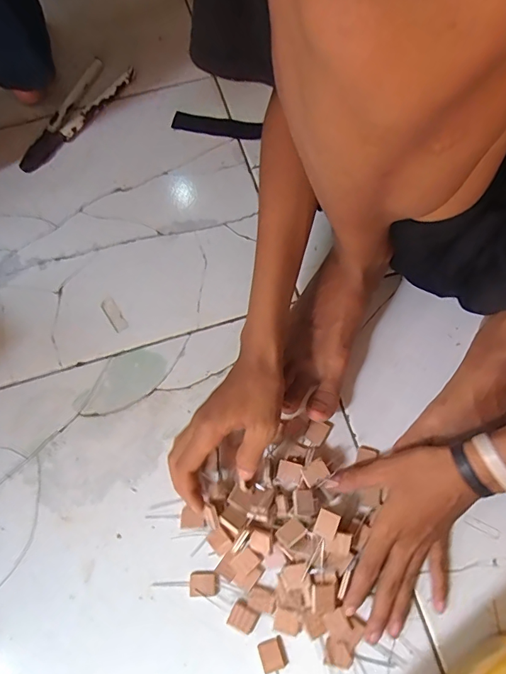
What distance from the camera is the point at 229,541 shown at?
0.433 m

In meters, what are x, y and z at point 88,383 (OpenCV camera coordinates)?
(-0.188, 0.054, 0.507)

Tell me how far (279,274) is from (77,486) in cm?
30.4

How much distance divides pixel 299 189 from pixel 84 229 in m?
0.311

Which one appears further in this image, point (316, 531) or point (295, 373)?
point (295, 373)

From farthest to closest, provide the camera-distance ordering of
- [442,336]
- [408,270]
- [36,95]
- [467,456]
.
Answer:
[36,95] → [442,336] → [408,270] → [467,456]

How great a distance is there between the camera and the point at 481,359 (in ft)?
1.454

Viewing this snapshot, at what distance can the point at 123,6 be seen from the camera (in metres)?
0.711

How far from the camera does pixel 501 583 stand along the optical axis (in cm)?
42.8

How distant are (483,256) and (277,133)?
0.216 m

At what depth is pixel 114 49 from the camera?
68.8 cm

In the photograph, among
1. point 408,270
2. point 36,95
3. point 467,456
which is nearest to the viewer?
point 467,456

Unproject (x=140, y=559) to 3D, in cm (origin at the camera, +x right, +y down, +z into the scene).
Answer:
(-11.2, 22.1, 44.0)

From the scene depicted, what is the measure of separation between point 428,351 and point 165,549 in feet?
1.174

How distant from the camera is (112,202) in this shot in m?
0.594

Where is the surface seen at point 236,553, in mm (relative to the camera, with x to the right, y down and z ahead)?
(-15, 209, 427)

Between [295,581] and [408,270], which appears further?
[408,270]

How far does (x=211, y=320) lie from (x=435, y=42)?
0.429m

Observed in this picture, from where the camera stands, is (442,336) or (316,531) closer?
(316,531)

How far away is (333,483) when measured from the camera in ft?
1.456

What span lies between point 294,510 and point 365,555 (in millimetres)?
76

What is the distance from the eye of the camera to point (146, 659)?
1.350 ft

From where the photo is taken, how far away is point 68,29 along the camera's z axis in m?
0.670
